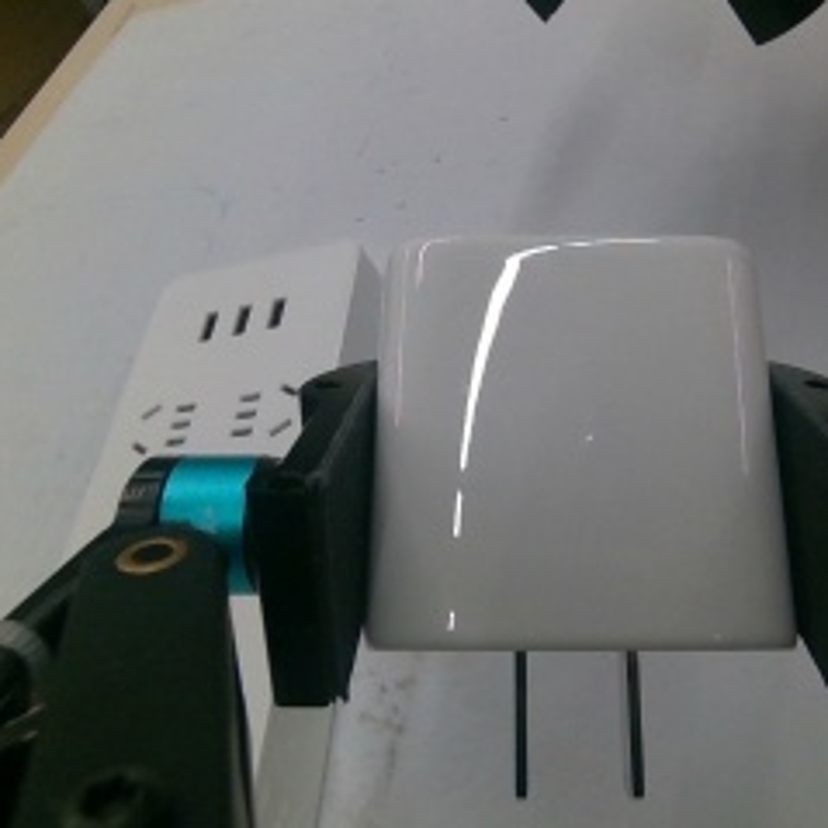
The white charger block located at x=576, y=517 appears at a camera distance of 7.5 centimeters.
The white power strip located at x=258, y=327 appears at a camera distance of 25.7 centimeters.
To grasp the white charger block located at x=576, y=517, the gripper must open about 4.1 centimeters.
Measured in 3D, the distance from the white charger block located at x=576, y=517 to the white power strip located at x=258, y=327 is 20.7 centimeters.
